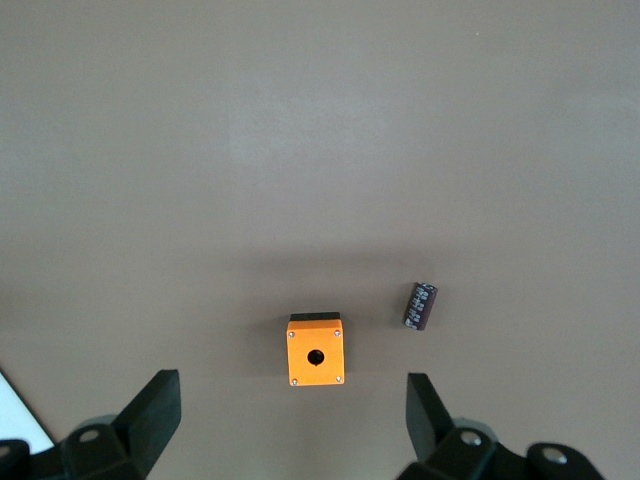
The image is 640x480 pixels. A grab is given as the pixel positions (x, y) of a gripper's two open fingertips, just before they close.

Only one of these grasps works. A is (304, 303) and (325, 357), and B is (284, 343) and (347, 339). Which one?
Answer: B

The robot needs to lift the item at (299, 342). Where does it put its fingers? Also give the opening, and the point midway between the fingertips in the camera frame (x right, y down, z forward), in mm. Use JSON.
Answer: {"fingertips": [[283, 347], [348, 346]], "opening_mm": 90, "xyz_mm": [-9, 145, 531]}

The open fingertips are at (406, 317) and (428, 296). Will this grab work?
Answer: No

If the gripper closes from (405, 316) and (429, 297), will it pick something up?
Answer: No

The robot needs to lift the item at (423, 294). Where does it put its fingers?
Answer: [[402, 299], [434, 308]]

